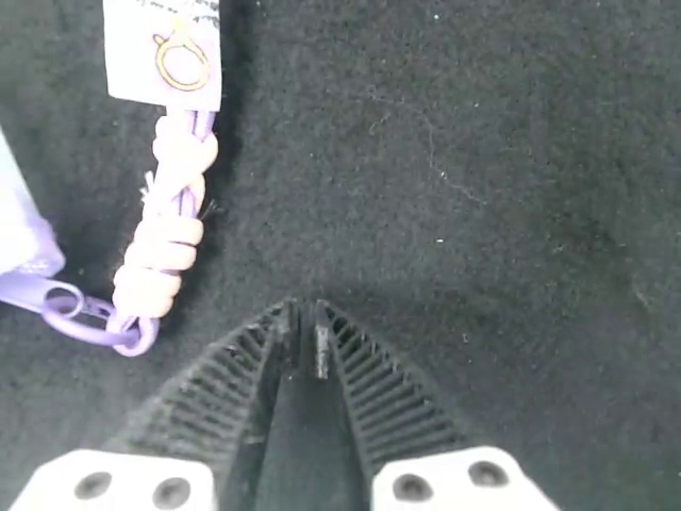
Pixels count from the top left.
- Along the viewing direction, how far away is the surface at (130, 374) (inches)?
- The z-distance from the camera to the surface at (130, 374) is 5.3 inches.
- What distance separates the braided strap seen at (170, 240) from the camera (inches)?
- From the viewpoint of this photo, the braided strap seen at (170, 240) is 4.9 inches away.
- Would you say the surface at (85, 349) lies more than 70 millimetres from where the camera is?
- Yes.
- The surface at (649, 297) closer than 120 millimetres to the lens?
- No.
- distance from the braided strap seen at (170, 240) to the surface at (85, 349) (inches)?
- The distance separating the braided strap seen at (170, 240) and the surface at (85, 349) is roughly 1.6 inches.
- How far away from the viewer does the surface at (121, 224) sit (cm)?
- Relative to the camera, the surface at (121, 224) sits at a depth of 13.4 centimetres.
